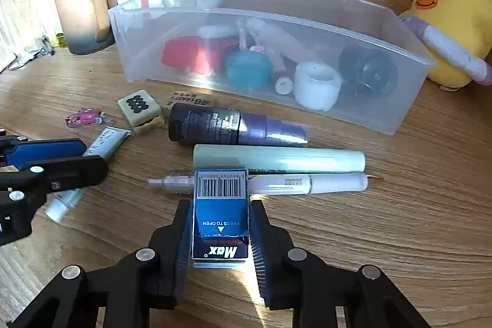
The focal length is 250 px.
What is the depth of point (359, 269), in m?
0.065
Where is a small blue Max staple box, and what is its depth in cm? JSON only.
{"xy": [221, 202], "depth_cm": 11.6}
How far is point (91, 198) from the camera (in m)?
0.138
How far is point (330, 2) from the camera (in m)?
0.228
